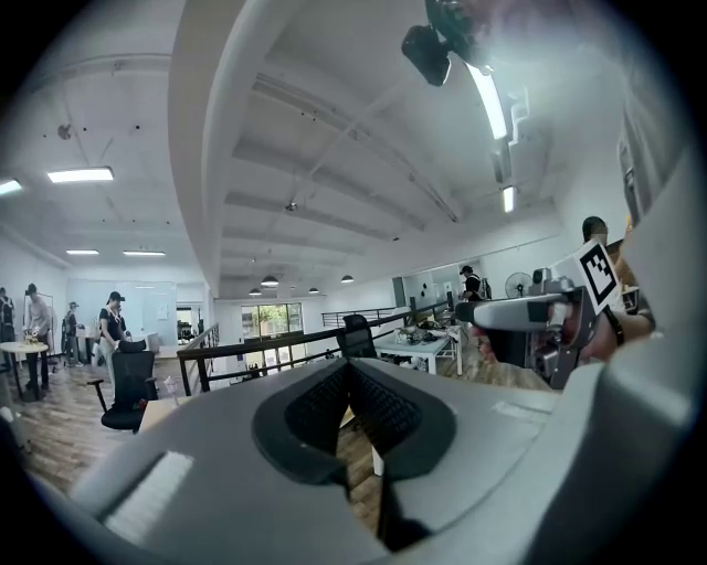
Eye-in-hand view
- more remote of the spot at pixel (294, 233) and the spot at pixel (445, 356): the spot at pixel (294, 233)
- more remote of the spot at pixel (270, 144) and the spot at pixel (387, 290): the spot at pixel (387, 290)
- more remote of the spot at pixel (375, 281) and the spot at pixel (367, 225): the spot at pixel (375, 281)
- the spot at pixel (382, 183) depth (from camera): 3.38 m
